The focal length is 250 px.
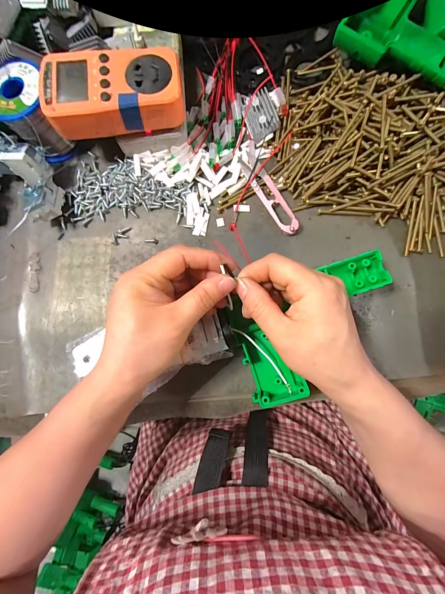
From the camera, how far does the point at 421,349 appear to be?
0.247 m

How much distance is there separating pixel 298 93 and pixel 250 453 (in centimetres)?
40.5

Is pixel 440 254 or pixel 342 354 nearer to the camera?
pixel 342 354

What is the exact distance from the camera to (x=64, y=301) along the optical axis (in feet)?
0.893

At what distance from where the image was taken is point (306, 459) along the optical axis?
0.283m

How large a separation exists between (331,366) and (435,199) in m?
0.226

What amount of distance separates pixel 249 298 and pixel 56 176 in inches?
10.63

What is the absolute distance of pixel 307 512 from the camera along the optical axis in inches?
8.93

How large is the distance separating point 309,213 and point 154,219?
17.1 cm

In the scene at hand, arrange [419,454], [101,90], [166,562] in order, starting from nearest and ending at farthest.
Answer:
[166,562] → [419,454] → [101,90]

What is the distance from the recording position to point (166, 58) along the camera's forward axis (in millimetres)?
232

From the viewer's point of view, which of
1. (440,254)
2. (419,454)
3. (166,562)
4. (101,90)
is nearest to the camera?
(166,562)

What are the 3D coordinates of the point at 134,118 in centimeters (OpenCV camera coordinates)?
(-8.4, -17.0, 24.1)

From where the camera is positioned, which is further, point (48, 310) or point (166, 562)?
point (48, 310)

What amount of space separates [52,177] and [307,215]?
11.27 inches

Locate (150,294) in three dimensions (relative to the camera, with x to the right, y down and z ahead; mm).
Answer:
(-48, -2, 171)

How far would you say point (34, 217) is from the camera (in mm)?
265

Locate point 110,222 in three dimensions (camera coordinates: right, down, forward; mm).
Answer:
(-126, -84, 286)

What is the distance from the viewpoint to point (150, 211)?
11.11 inches

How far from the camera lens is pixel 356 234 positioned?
0.877 feet

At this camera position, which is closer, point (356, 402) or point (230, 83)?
point (356, 402)

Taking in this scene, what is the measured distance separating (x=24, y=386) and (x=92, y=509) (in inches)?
34.30

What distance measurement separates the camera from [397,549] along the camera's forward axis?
16.7 centimetres
